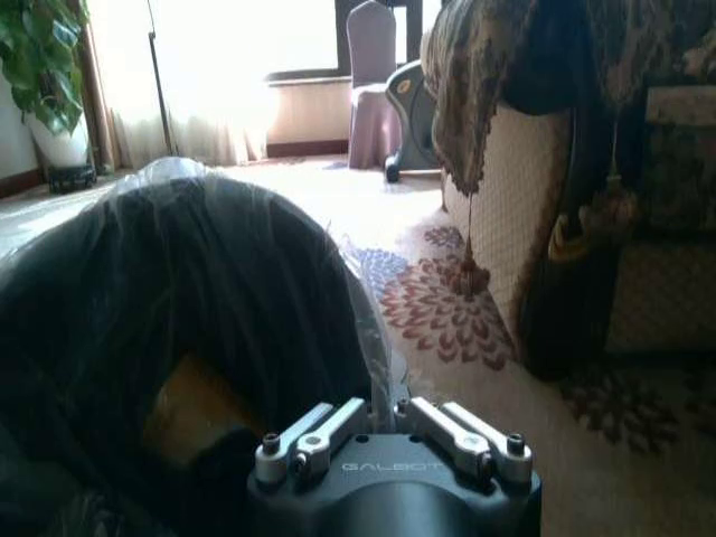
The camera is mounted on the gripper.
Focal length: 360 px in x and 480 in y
[INFO] the spot at pixel (361, 241) range from camera: 1.59 metres.
[INFO] the spot at pixel (286, 38) distance from the spot at pixel (73, 162): 1.79 metres.
[INFO] the spot at pixel (289, 173) depth from viewpoint: 2.71 metres.
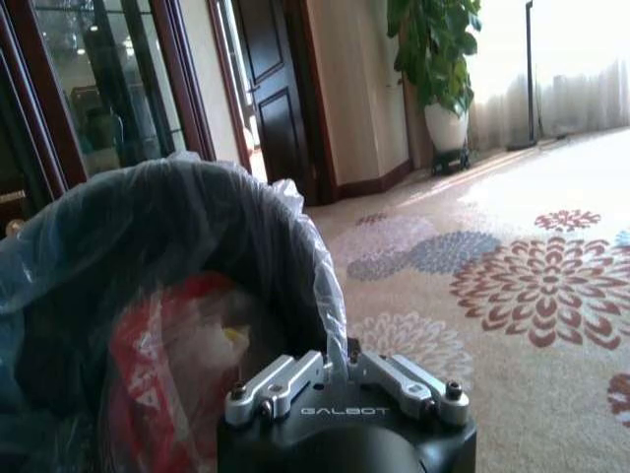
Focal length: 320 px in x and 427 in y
[INFO] the spot at pixel (173, 21) range from camera: 1.19 metres.
[INFO] the spot at pixel (606, 129) distance from the spot at pixel (479, 290): 2.13 metres.
[INFO] the spot at pixel (169, 28) depth from viewpoint: 1.18 metres.
